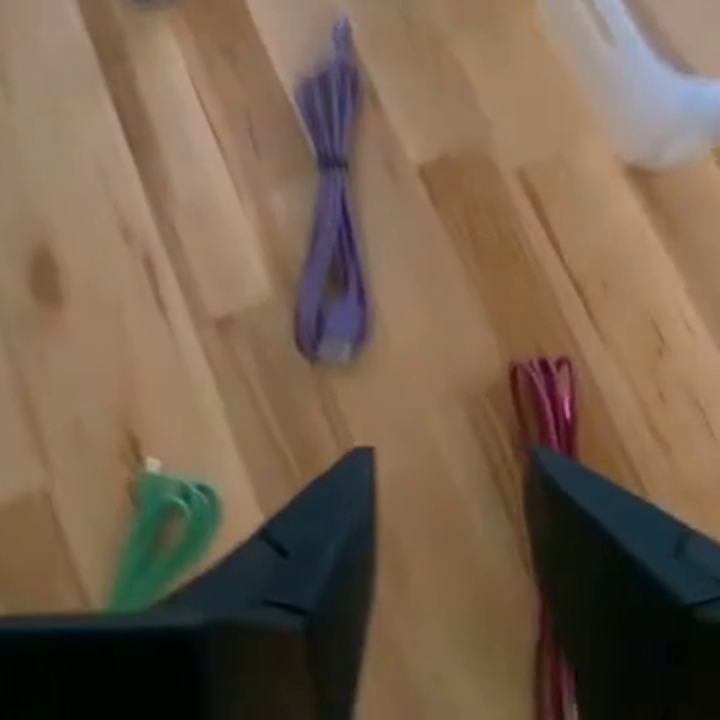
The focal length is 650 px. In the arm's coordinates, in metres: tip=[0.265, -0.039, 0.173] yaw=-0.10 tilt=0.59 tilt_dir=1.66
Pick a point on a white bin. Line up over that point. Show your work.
White bin: pixel (673, 113)
Spot straight below the gripper: (474, 493)
Gap right in the image ≈ 0.092 m
Gap up in the image ≈ 0.166 m
Image right, in the arm's axes = (cos(yaw), sin(yaw)) = (cos(-0.10), sin(-0.10)) = (0.995, -0.100)
Image up, in the arm's axes = (-sin(yaw), cos(yaw)) = (0.100, 0.995)
Move = gap right * image right + gap up * image up = 0.092 * (0.995, -0.100) + 0.166 * (0.100, 0.995) = (0.108, 0.156) m
New position = tip + move = (0.265, -0.039) + (0.108, 0.156) = (0.373, 0.117) m
Length of the move = sqrt(0.108^2 + 0.156^2) = 0.190 m
Lined up before the move (within 0.02 m)? 0.190 >= 0.02, so no
